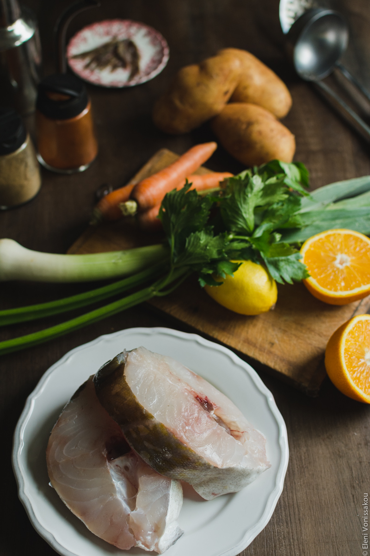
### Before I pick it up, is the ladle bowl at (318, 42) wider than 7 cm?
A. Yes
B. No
A

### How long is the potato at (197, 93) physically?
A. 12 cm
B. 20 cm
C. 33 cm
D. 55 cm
A

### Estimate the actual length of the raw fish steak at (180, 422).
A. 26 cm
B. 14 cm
B

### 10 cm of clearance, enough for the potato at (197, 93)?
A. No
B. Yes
B

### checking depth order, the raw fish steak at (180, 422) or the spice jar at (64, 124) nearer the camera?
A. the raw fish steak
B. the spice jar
A

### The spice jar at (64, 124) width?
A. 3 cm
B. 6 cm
B

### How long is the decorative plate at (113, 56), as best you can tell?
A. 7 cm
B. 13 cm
B

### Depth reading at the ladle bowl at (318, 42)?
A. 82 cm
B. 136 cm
A

